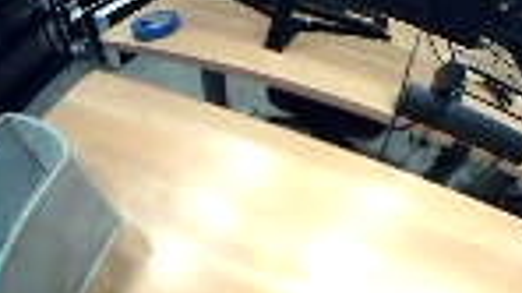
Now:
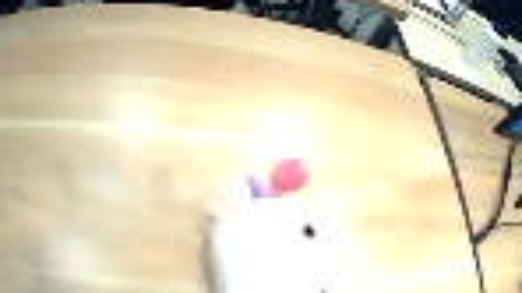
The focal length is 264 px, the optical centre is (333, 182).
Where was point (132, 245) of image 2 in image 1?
out of view
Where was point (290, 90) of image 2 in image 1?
[483, 283]
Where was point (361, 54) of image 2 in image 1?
out of view
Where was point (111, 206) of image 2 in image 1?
out of view
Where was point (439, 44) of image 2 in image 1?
out of view
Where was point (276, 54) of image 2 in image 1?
[473, 242]
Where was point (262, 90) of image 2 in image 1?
[465, 283]
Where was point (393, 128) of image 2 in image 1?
out of view
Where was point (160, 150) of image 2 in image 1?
out of view
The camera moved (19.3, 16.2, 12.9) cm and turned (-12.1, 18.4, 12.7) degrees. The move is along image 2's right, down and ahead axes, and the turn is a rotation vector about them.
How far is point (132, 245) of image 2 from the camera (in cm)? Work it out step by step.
Match in image 1: out of view, so can't triangulate
Depth by eye ~ 20.2 cm
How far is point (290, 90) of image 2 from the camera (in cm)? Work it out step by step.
Match in image 1: (483, 283)
Lens distortion: too large to triangulate
Depth by eye ~ 35.3 cm
